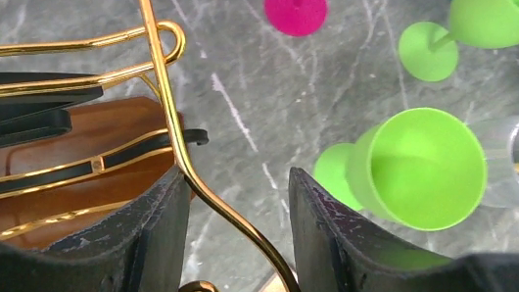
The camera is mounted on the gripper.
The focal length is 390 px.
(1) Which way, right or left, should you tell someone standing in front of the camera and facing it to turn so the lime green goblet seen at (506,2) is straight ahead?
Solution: left
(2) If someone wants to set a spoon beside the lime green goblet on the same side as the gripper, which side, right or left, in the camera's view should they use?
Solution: left
